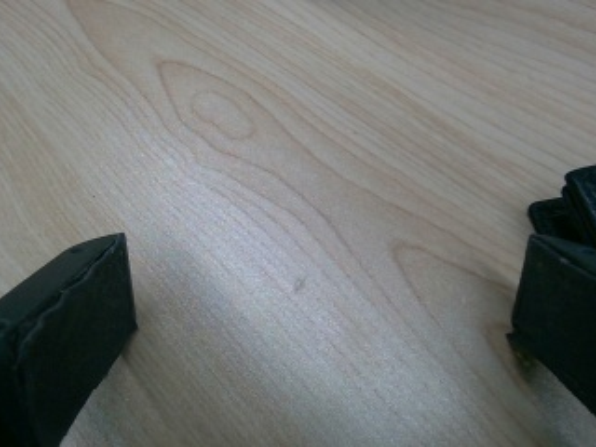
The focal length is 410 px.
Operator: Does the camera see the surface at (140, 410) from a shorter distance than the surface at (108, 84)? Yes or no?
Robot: yes
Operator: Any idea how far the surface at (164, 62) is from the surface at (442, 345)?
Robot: 12.1 centimetres
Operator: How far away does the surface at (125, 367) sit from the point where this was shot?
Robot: 9.0 centimetres
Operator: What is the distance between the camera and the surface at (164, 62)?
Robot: 13.5 centimetres
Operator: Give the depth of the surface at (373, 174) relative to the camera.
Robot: 11.6 centimetres
